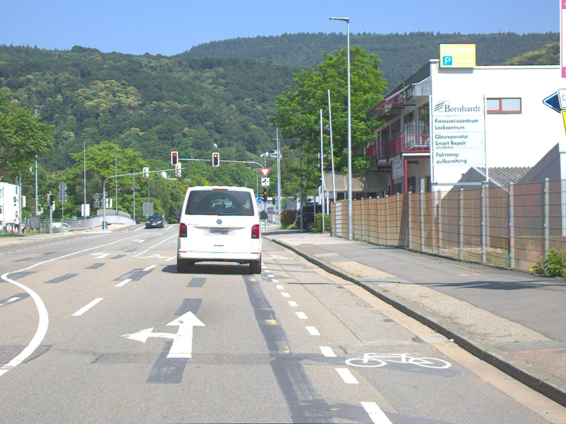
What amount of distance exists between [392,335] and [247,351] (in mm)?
2543

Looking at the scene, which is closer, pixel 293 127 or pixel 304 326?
pixel 304 326

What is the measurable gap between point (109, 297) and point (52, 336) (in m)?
6.32

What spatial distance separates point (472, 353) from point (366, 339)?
87.9 inches

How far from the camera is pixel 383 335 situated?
612 inches

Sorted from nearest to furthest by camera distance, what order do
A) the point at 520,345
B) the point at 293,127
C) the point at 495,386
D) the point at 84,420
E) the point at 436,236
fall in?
the point at 84,420
the point at 495,386
the point at 520,345
the point at 436,236
the point at 293,127

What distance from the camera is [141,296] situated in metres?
21.2

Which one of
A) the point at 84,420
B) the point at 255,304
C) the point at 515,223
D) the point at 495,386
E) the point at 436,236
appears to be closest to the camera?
the point at 84,420

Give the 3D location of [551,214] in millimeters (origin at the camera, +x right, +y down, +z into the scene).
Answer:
(4713, 38, 21385)

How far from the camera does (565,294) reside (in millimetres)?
18200

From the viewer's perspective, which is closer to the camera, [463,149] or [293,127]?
[463,149]

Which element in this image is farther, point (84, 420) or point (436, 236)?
point (436, 236)

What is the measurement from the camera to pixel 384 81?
7391 centimetres

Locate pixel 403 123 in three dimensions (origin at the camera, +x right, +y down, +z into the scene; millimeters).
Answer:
(7790, -5665, 78317)

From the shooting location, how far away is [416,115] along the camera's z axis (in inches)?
2894

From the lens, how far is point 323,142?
246 feet

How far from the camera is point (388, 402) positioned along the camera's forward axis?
9.97 metres

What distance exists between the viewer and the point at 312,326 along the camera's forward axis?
16426mm

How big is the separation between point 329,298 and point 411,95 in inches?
1915

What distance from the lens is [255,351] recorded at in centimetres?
1360

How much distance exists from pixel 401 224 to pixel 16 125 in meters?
36.6

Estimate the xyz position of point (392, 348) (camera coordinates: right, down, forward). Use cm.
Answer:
(127, 158, 1413)

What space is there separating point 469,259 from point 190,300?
1005cm
